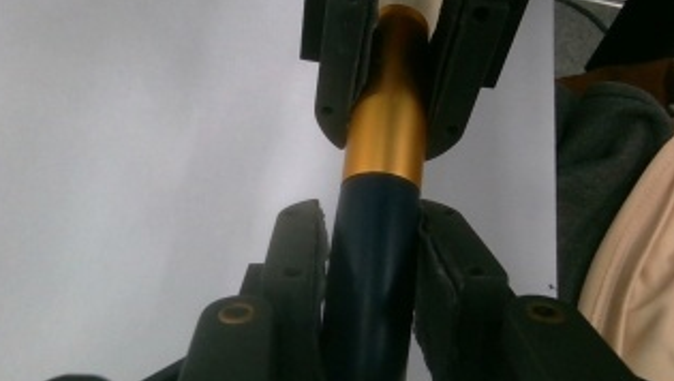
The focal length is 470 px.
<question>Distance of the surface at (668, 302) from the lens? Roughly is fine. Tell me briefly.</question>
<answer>8 in from the camera.</answer>
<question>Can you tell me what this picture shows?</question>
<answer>Two pairs of dark gripper fingers are around a dark blue and gold rod, above a pale surface, with some fabric visible on the right.</answer>
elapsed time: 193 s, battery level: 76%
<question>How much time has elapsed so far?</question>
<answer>So far, 193 seconds have elapsed.</answer>
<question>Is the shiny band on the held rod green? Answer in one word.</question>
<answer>Gold.</answer>
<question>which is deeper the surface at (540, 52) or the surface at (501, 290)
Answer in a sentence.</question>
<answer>The farther one is the surface at (540, 52).</answer>
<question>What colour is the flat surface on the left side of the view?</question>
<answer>It is a pale whitish grey.</answer>
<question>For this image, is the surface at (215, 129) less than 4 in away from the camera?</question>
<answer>no</answer>
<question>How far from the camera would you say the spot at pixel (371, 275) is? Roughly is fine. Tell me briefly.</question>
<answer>Somewhere near 3 in.</answer>
